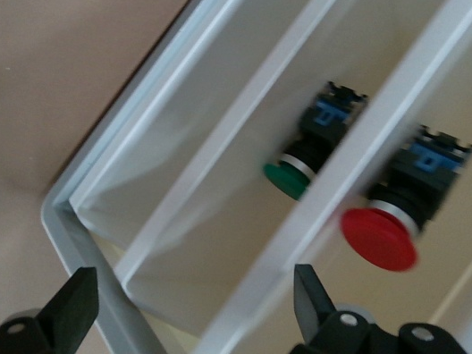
Query: What's the forward offset of the red-capped button at [382, 238] from the fingertips along the tool axis? Report lengths in centimeters.
Result: 0.9
Query: Compute the left/right, up/down and forward/back components of the move to the green-capped button at [292, 180], in the hand frame. Report lengths in centimeters.
Result: right by 5.8 / up by 3.3 / forward by 6.3
Query: how far left right up down to get on the red-capped button at [382, 238]
Report lengths in centimeters.
Result: right by 9.2 / up by 1.4
